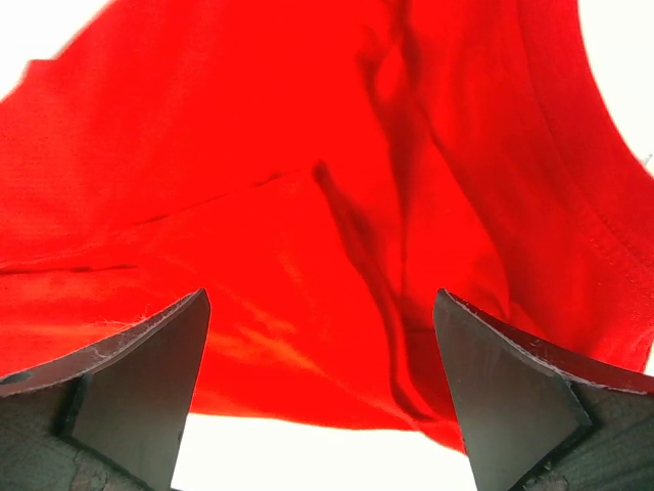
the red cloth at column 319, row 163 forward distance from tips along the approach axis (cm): 6.8
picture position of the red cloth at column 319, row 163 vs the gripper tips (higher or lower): higher
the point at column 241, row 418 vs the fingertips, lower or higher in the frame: lower
